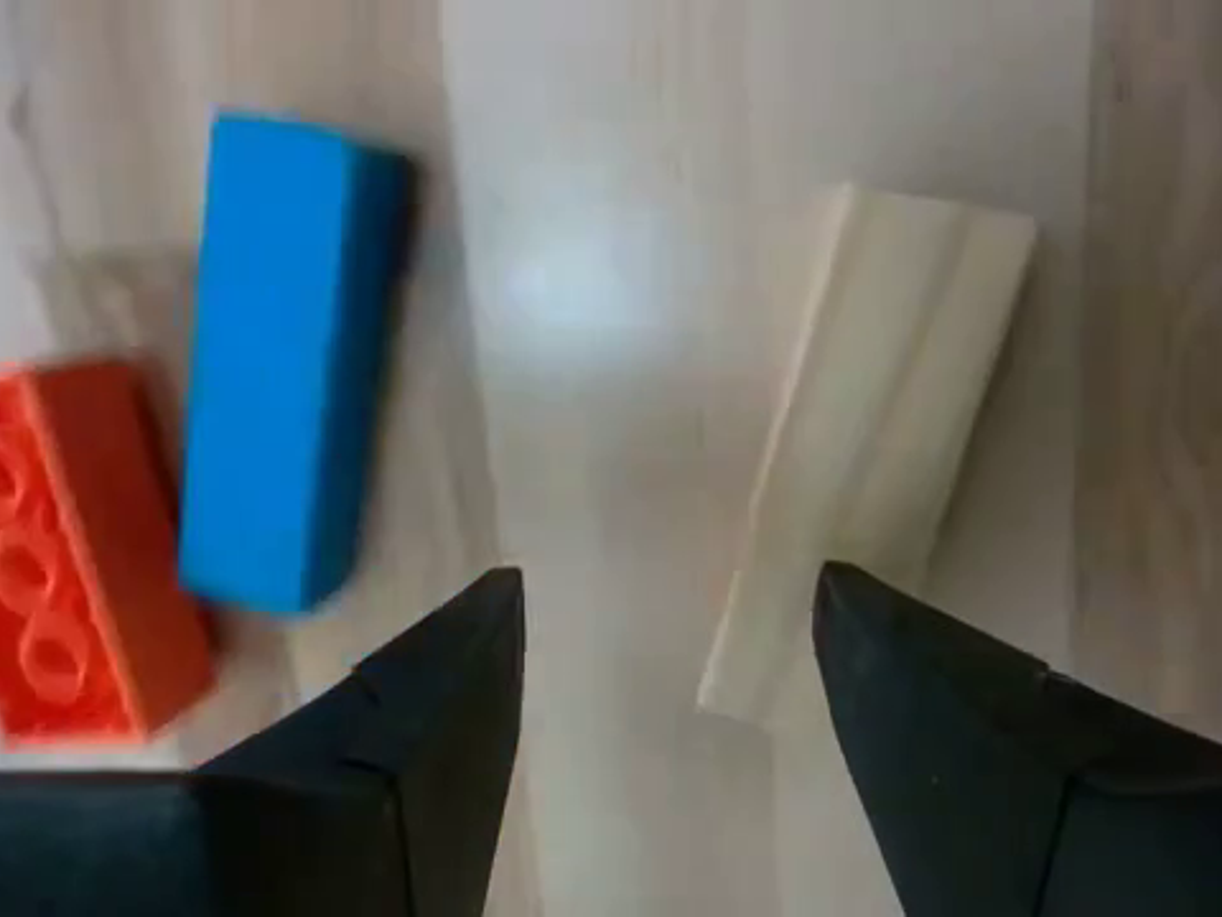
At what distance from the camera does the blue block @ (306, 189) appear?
4.7in
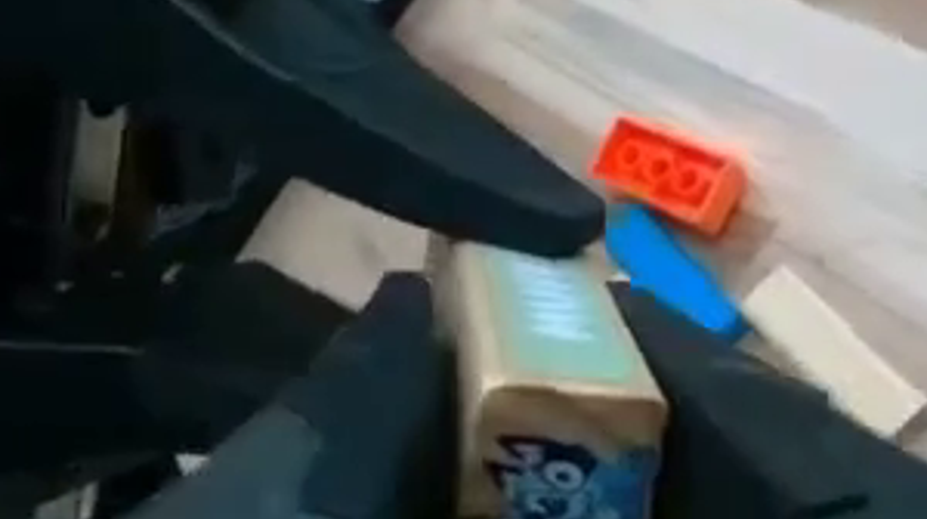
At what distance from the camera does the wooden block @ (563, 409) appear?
3.2in
